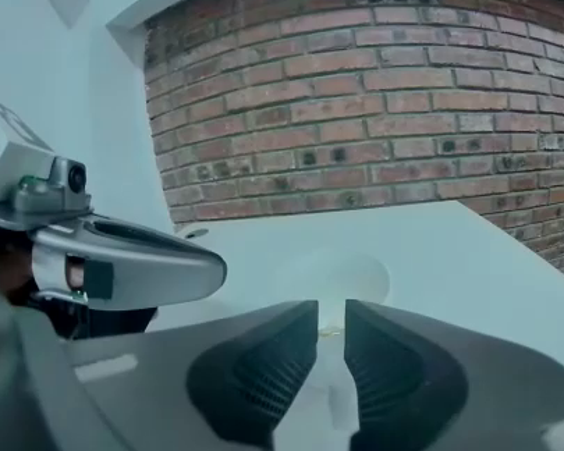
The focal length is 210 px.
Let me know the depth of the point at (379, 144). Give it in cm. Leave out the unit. 45.9
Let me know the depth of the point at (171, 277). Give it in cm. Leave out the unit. 11.1
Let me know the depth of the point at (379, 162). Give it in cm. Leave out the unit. 47.5
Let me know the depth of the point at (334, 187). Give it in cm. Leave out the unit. 53.3
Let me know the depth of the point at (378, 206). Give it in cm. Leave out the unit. 51.8
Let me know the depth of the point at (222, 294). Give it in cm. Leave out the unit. 32.8
